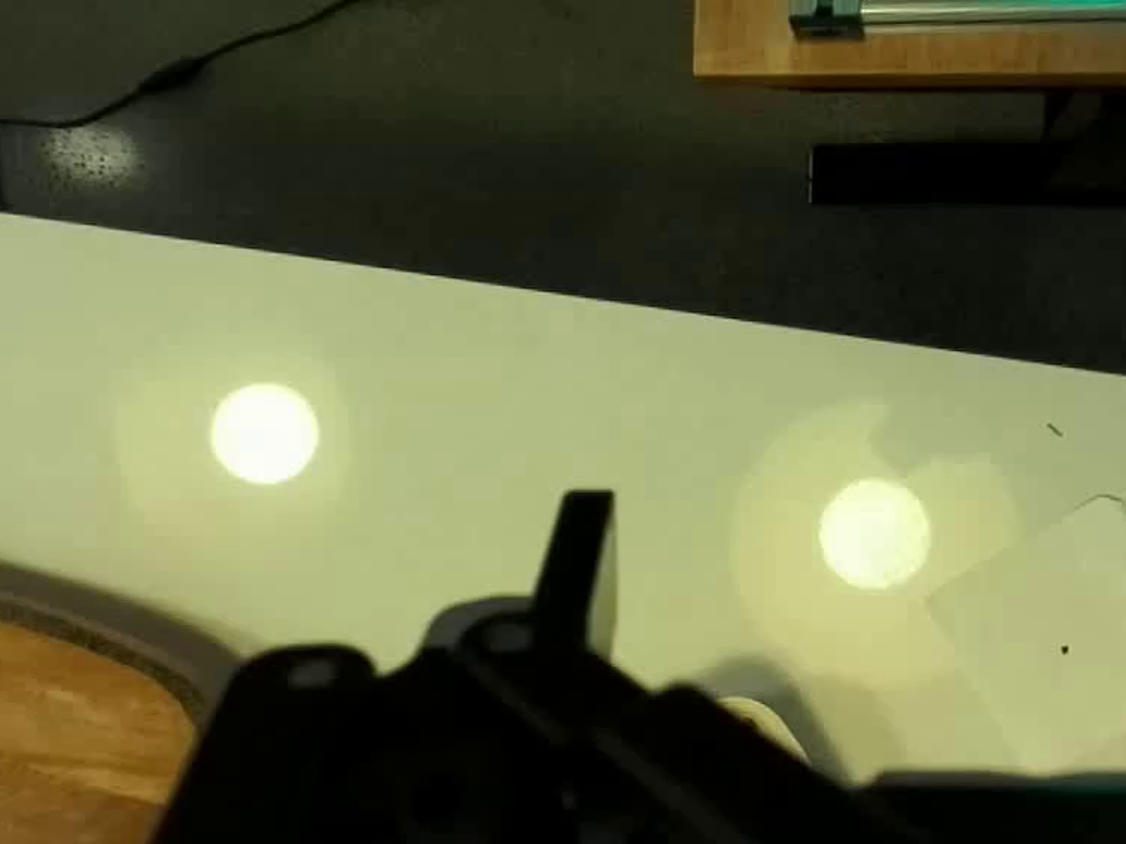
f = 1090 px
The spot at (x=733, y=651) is 0 mm above the table.
